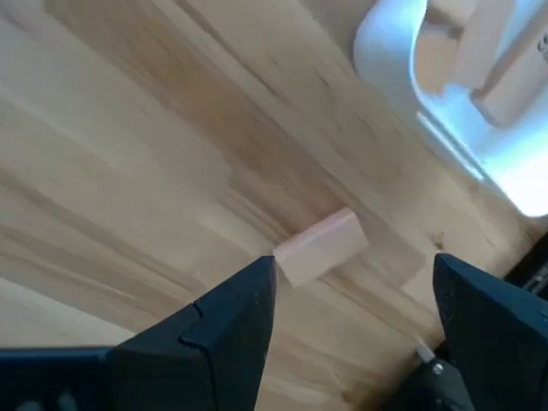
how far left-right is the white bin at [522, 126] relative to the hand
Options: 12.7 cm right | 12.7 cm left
12.7 cm right
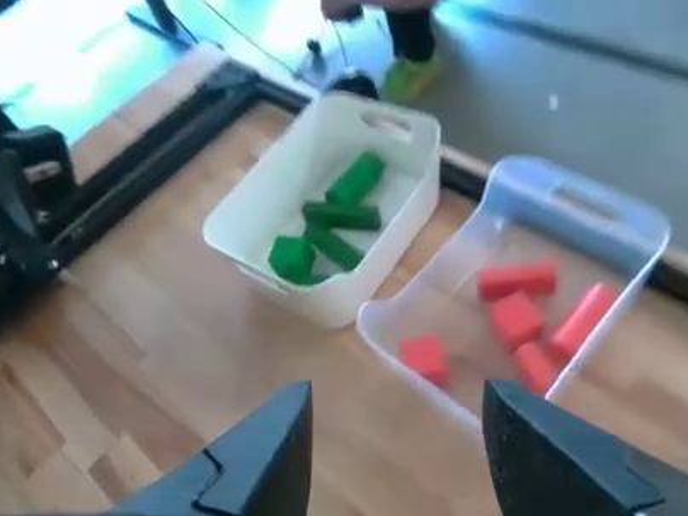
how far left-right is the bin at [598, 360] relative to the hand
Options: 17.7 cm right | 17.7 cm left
17.7 cm right
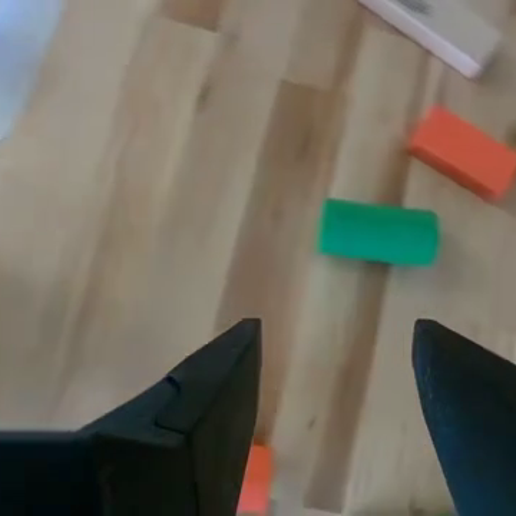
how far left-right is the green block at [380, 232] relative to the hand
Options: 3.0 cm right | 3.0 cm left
3.0 cm right
